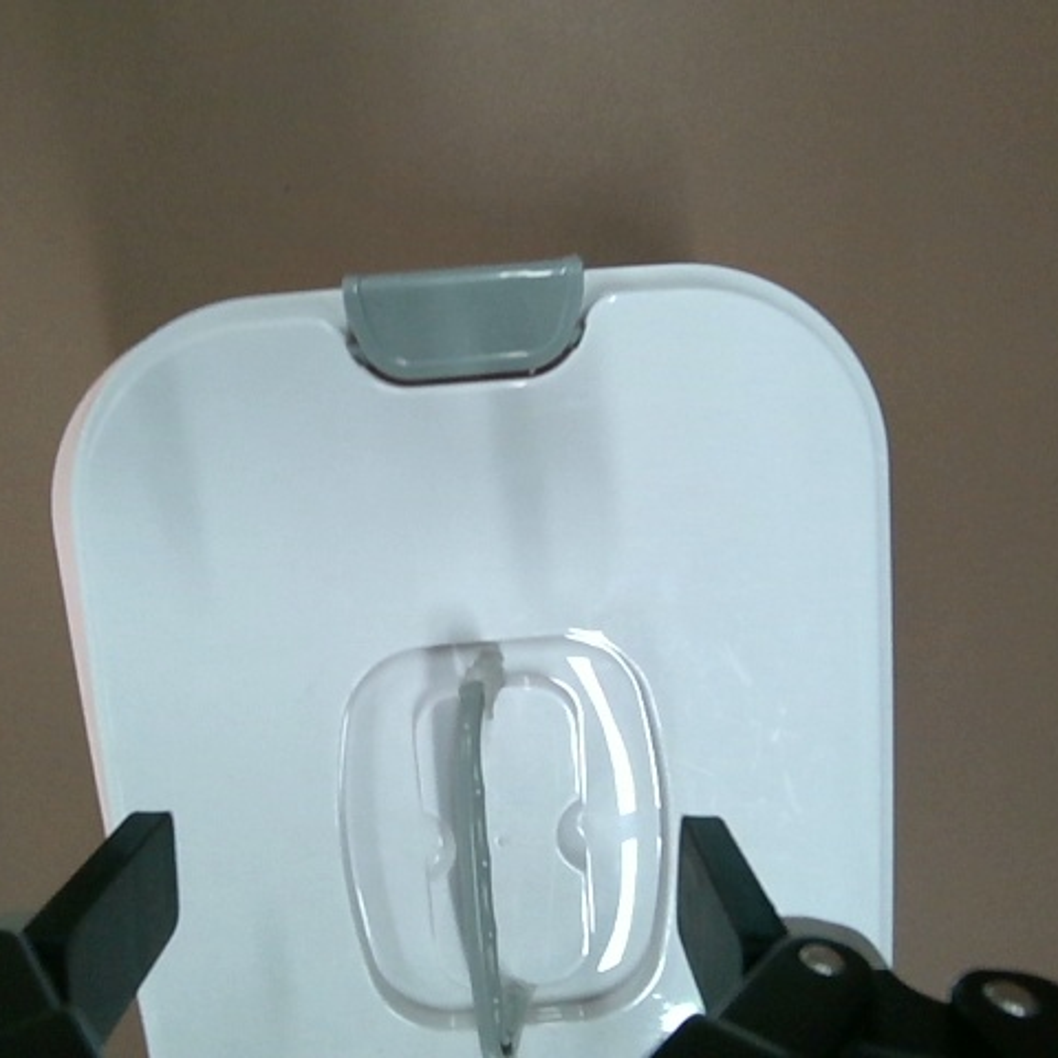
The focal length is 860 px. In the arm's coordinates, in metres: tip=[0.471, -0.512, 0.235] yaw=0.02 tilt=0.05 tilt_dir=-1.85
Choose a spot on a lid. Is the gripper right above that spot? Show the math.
Lid: at (426, 644)
Spot straight below the gripper: (451, 706)
Gap right in the picture: about -0.007 m
Gap up in the picture: about 0.019 m
Picture right, in the arm's axes = (cos(yaw), sin(yaw)) = (cos(0.02), sin(0.02)) = (1.000, 0.020)
Picture up, in the arm's axes = (-sin(yaw), cos(yaw)) = (-0.020, 1.000)
Move = gap right * picture right + gap up * picture up = -0.007 * (1.000, 0.020) + 0.019 * (-0.020, 1.000) = (-0.007, 0.019) m
New position = tip + move = (0.471, -0.512) + (-0.007, 0.019) = (0.464, -0.493) m
Distance to move = sqrt((-0.007)^2 + 0.019^2) = 0.02025 m
Lined up (within 0.02 m)? 0.02025 >= 0.02, so no
